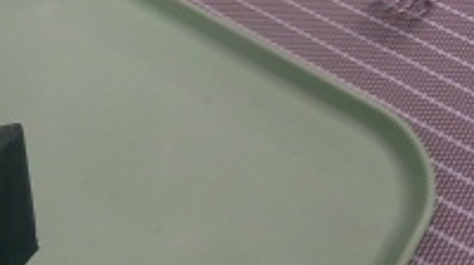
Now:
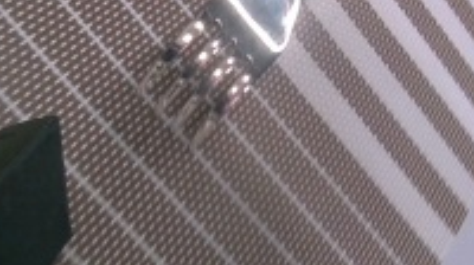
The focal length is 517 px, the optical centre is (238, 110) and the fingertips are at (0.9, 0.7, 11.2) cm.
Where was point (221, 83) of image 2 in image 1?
[417, 5]
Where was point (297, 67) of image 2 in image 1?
out of view
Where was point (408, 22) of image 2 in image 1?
out of view
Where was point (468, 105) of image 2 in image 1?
out of view
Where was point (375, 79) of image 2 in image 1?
out of view
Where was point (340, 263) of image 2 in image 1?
out of view
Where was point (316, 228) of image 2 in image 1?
out of view
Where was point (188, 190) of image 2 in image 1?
[418, 56]
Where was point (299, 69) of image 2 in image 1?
out of view
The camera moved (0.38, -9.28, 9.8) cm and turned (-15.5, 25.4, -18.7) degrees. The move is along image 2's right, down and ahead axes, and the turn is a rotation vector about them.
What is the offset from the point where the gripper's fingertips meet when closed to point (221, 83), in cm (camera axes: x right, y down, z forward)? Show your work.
In image 1: (417, 5)
Lens distortion: small
Corrected for the turn = (417, 5) rotated by (15.5, -25.4, 18.7) degrees = (236, -111)
Disparity in y = -111 - 83 = -194 px
Pixels from centre = -111 - 110 = -221 px
Depth = (focal length * move down - pixels from centre * move ahead) / disparity = (517 * (-9.28) - (-221) * 9.8) / (-194) = (-4797.76 - (-2165.8)) / (-194) = -2631.96 / (-194) = 13.6 cm
Right of the camera = (x - centre x) * depth / focal length = (221 - 238) * 13.6 / 517 = -0.4 cm
Down from the camera = (y - centre y) * depth / focal length = (83 - 110) * 13.6 / 517 = -0.7 cm
Offset = (right, down, depth) - fingertips = (-0.4, -0.7, 13.6) - (0.9, 0.7, 11.2) = (-1.3, -1.4, 2.4) cm
Between the fingers? no
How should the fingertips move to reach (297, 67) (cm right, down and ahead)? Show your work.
In image 1: out of view, so can't triangulate
Depth ≈ 14.8 cm
Right of the camera = (x - centre x) * depth / focal length = (297 - 238) * 14.8 / 517 = 1.7 cm
Down from the camera = (y - centre y) * depth / focal length = (67 - 110) * 14.8 / 517 = -1.2 cm
Offset = (right, down, depth) - fingertips = (1.7, -1.2, 14.8) - (0.9, 0.7, 11.2) = (0.8, -1.9, 3.6) cm
Between the fingers? no
